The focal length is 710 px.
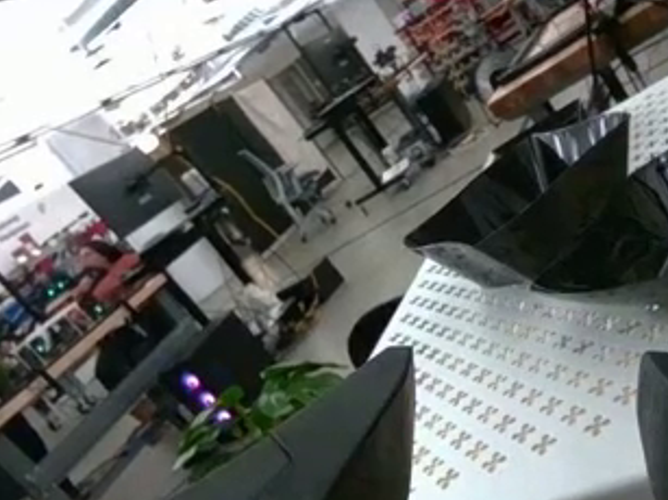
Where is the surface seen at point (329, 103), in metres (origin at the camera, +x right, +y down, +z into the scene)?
(-0.009, -0.910, 4.481)

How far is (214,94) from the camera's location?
441.3 cm

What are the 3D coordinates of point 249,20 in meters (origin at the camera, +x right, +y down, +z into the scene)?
(-0.478, -1.358, 4.371)

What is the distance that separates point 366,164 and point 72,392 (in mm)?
2230

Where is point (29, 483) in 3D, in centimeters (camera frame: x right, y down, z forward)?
(-116.4, 91.8, 300.0)

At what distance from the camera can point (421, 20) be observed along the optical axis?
4392mm

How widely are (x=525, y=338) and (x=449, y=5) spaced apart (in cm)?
440.3

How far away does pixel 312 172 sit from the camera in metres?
4.53

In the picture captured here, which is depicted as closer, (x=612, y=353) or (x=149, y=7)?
(x=612, y=353)

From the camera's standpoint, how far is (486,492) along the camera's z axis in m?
0.22

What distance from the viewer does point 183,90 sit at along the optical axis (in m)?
4.38

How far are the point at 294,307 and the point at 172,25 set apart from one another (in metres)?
1.77

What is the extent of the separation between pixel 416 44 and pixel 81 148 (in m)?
2.01

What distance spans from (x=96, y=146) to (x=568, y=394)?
4.12 metres

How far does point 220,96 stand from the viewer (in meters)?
4.42

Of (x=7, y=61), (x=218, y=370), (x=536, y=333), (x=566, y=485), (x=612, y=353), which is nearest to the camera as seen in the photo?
(x=566, y=485)

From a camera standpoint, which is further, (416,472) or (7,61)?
(7,61)

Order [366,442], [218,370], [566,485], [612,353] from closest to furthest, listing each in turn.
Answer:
[366,442] < [566,485] < [612,353] < [218,370]

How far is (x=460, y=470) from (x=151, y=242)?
3.67 meters

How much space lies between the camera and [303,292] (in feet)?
14.26

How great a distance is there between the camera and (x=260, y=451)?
74 mm

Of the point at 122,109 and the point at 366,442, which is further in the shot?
the point at 122,109

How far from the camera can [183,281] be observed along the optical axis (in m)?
3.88
